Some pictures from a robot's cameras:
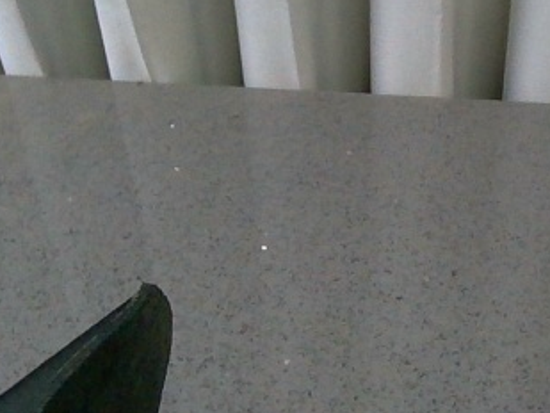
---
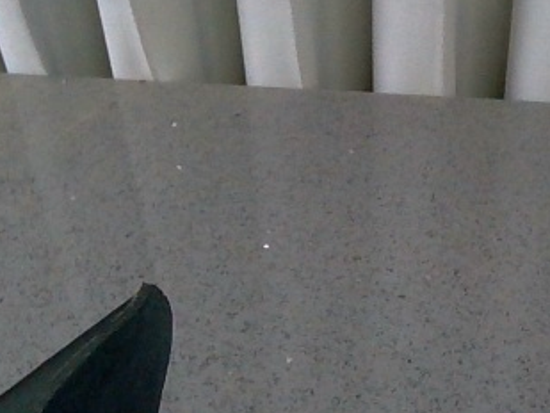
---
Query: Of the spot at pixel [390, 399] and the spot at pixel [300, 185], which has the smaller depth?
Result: spot at pixel [390, 399]
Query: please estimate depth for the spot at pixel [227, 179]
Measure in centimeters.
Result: 57.9
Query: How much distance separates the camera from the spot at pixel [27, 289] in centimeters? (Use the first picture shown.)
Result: 48.6
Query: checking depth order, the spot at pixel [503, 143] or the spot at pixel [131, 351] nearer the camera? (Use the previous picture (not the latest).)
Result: spot at pixel [131, 351]
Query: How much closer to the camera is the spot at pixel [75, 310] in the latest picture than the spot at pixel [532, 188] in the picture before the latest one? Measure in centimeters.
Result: 7.0
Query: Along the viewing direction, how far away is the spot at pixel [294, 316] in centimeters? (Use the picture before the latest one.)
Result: 44.1
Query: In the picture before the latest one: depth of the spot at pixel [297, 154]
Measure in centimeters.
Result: 60.4
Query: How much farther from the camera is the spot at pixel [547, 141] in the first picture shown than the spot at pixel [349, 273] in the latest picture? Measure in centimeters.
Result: 12.3
